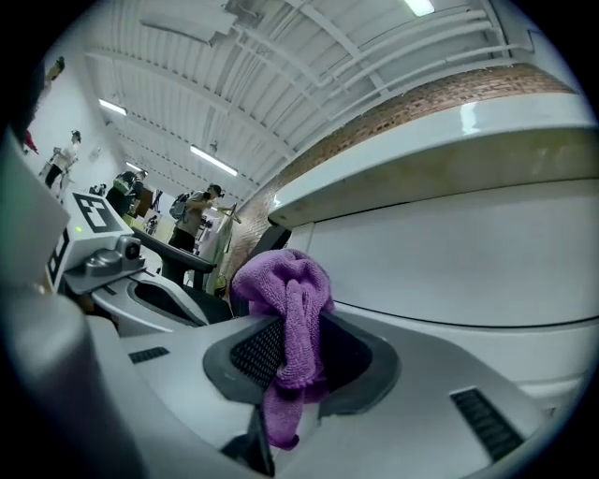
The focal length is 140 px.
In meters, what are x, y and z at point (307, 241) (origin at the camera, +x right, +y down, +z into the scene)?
(0.008, 0.002, 0.187)

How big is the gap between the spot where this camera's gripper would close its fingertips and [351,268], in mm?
61

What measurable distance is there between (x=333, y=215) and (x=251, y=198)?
379.1 centimetres

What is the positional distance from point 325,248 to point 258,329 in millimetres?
110

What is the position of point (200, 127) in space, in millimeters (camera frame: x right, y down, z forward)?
(-2072, -2321, 2088)

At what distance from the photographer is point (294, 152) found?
2376 mm

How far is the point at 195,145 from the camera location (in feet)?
7.80

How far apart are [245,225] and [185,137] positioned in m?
2.74

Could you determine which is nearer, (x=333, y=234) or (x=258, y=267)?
(x=258, y=267)

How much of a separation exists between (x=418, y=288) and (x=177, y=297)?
0.680ft

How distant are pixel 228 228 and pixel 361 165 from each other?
1.98 metres

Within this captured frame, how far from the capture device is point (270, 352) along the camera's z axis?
0.258ft

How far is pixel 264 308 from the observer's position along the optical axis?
0.10 m

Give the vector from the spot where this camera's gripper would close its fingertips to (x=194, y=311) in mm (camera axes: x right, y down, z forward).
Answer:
(-94, 14, 0)

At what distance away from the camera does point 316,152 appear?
5.129 feet

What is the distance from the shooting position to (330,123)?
1.50m

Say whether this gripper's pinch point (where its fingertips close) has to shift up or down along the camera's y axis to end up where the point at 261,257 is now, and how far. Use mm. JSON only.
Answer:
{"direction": "up", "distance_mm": 40}

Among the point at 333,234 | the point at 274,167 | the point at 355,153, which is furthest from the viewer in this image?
the point at 274,167

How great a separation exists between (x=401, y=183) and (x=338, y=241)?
0.265 ft

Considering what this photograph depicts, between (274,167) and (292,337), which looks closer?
(292,337)

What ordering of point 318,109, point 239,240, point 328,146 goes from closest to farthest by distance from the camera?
point 328,146
point 318,109
point 239,240

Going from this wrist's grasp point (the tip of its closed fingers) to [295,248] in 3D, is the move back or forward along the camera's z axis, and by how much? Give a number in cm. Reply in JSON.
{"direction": "forward", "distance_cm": 9.4}

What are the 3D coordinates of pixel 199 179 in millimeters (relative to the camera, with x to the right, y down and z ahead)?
(-3410, -2056, 3949)

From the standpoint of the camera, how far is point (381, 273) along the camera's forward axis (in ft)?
0.33

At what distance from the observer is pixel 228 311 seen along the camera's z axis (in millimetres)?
623

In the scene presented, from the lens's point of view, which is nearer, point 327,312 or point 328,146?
point 327,312

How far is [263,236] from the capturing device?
90.1cm
